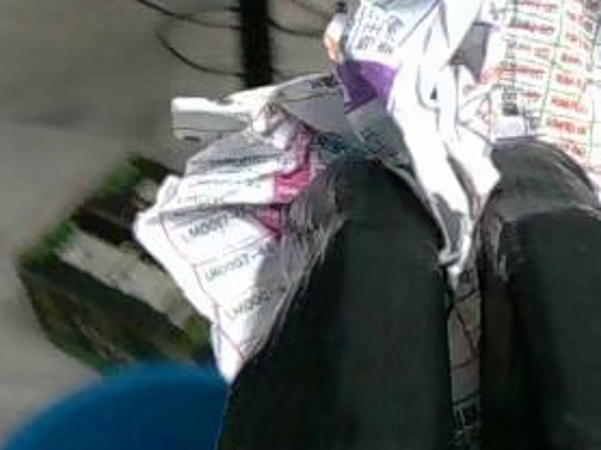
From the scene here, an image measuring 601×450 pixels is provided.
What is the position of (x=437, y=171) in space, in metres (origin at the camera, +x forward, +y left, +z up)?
(0.074, -0.012, 0.005)

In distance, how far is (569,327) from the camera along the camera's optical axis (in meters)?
0.062

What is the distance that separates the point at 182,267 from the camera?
0.097m

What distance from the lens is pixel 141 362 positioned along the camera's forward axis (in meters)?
0.883

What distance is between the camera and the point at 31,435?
0.667m

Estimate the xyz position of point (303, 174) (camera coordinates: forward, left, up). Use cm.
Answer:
(9.7, 0.0, 0.6)

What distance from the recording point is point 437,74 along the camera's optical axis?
0.265 ft

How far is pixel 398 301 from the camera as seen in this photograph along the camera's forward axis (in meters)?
0.063

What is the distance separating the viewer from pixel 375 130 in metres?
0.079

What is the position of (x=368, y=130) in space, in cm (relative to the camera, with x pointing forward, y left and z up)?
(8.0, -0.6, 0.9)

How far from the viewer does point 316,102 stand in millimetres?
97

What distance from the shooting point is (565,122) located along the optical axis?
0.338 ft
